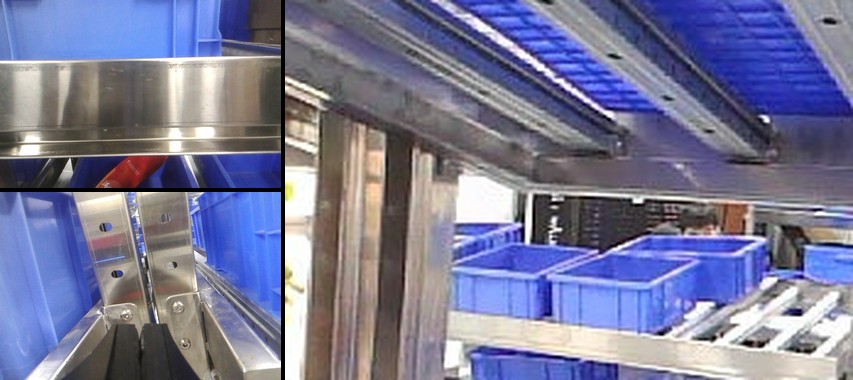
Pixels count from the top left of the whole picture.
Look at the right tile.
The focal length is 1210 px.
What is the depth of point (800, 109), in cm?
99.1
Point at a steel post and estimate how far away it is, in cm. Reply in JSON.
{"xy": [372, 315], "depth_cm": 102.2}
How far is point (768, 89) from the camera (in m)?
0.941
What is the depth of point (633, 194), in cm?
107.1
